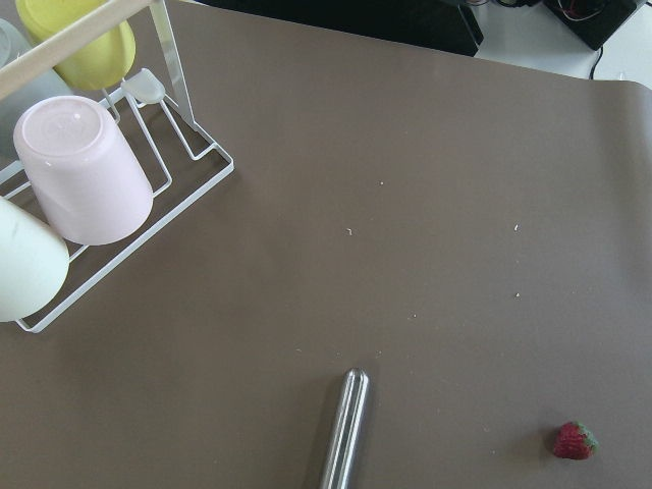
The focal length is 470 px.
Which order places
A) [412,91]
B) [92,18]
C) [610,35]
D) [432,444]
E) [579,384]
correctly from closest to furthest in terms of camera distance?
1. [92,18]
2. [432,444]
3. [579,384]
4. [412,91]
5. [610,35]

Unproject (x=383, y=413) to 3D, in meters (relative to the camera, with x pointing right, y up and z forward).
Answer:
(0.050, -0.147, 0.419)

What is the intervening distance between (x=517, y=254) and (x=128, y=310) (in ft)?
1.233

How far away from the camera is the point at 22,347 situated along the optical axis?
391 millimetres

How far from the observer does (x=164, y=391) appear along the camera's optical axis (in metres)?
0.398

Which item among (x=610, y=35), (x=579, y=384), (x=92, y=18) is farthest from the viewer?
(x=610, y=35)

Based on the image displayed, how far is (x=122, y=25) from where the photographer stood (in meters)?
0.356

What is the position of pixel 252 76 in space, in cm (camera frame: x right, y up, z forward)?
(-7.8, 17.8, 49.6)

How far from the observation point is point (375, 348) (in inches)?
17.10

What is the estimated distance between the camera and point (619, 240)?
50.6 cm

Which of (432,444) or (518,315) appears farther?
(518,315)

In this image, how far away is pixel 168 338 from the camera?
0.410 m

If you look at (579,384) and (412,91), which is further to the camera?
(412,91)

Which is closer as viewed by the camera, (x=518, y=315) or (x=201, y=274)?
(x=201, y=274)

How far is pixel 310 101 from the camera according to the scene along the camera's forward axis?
49.8 centimetres

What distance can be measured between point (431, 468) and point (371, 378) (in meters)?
0.091

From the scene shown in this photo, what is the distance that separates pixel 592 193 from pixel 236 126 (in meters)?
0.388

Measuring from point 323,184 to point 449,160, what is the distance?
0.460 ft

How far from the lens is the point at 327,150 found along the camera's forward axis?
48.5cm

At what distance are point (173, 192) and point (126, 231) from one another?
118 mm

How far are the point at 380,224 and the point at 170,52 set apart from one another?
24.0cm

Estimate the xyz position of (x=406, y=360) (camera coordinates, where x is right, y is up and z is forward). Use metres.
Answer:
(0.074, -0.104, 0.436)

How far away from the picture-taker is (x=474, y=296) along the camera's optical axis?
1.520ft
